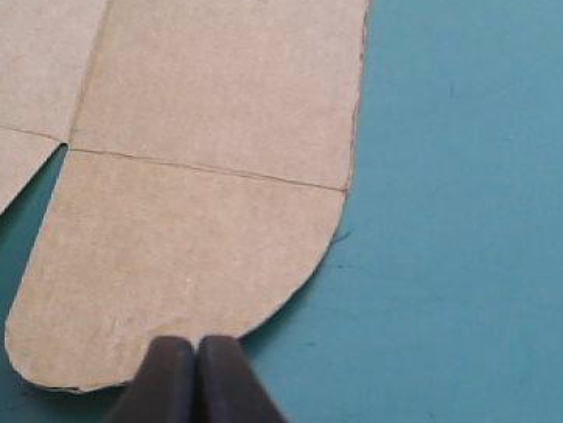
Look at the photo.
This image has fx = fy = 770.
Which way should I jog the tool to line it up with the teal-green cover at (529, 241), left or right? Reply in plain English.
To reach the teal-green cover at (529, 241), the hand has to go right.
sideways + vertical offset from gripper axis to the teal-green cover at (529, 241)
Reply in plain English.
To line the gripper up with the teal-green cover at (529, 241) in its own frame, it should move 10.8 centimetres right and 2.9 centimetres down.
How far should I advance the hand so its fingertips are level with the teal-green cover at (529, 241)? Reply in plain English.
Measured along the approach axis, the fingertips are short of the teal-green cover at (529, 241) by 12.2 centimetres.
